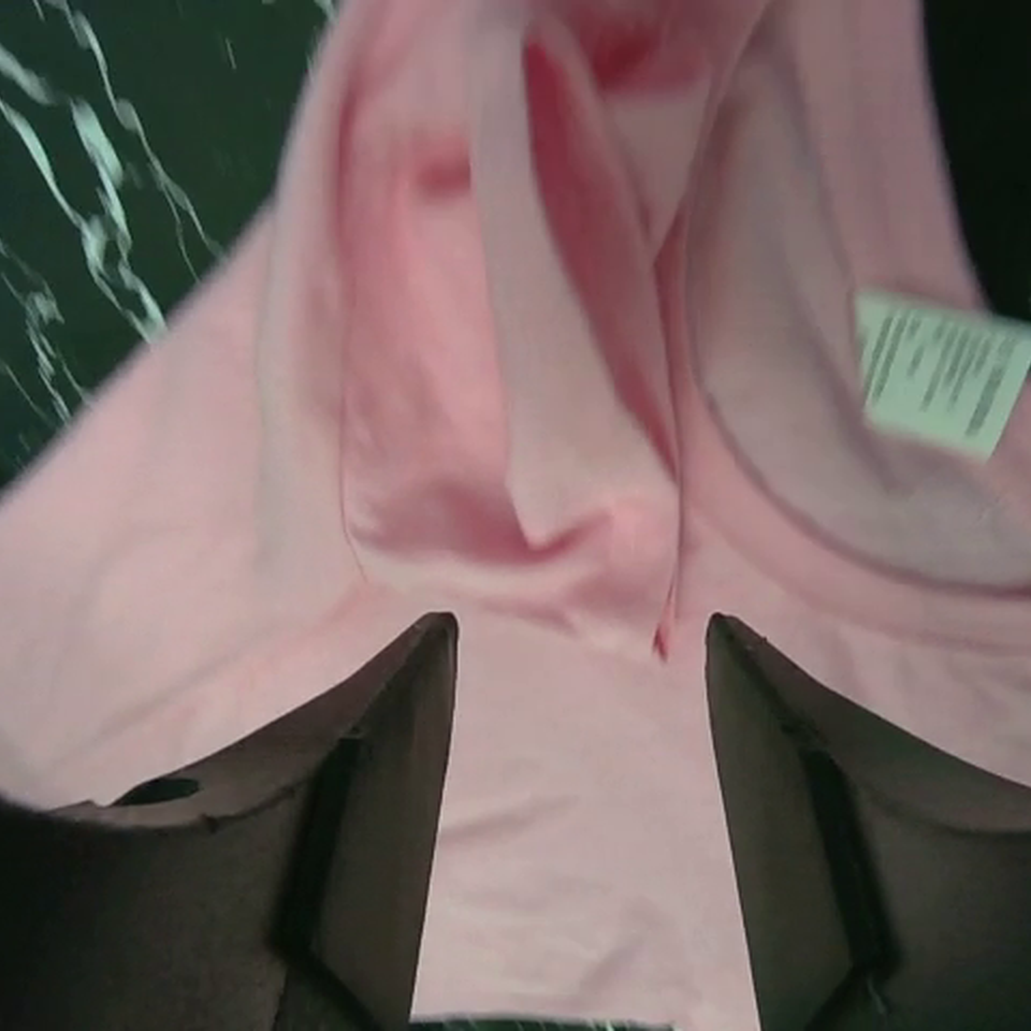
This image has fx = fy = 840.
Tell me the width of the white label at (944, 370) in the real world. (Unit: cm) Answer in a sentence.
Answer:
The width of the white label at (944, 370) is 4 centimetres.
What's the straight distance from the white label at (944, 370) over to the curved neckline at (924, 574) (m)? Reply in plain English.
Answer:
Straight-line distance, the white label at (944, 370) to the curved neckline at (924, 574): 0.06 metres.
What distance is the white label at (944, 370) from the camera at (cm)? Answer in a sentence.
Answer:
The white label at (944, 370) sits 19 centimetres from the camera.
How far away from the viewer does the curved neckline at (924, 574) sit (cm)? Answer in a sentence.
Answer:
From the lens, the curved neckline at (924, 574) is about 22 centimetres away.
